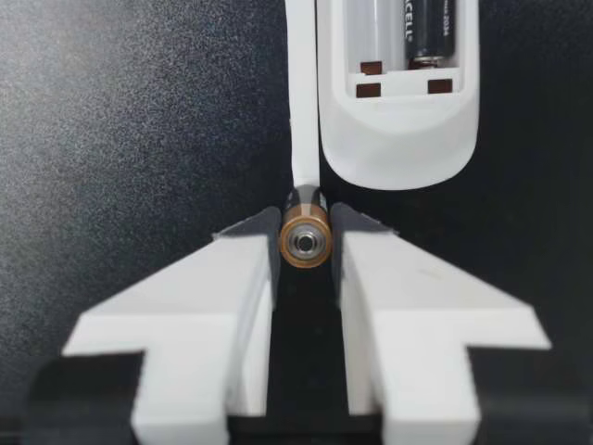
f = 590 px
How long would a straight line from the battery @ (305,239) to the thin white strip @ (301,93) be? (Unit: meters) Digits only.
0.070
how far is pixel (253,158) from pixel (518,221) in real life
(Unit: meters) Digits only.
0.090
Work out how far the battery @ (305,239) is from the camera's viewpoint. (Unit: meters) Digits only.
0.131
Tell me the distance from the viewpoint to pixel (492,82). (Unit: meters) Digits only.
0.185
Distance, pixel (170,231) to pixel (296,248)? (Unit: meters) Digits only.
0.078
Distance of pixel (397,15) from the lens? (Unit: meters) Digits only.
0.166
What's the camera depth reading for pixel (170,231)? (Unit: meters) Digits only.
0.197
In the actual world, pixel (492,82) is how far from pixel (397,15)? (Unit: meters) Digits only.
0.041
